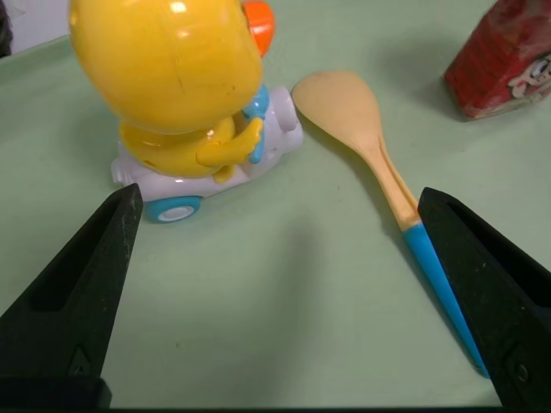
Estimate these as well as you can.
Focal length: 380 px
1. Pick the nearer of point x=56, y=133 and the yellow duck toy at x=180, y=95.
Looks like the yellow duck toy at x=180, y=95.
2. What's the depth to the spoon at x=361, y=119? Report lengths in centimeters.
Roughly 19.9 cm.
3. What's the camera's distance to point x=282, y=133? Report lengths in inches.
Maybe 6.8 in.
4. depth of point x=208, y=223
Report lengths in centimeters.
18.8 cm from the camera.
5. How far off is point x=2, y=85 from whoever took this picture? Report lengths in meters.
That's 0.205 m.
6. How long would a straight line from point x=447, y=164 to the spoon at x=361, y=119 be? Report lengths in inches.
~2.1 in
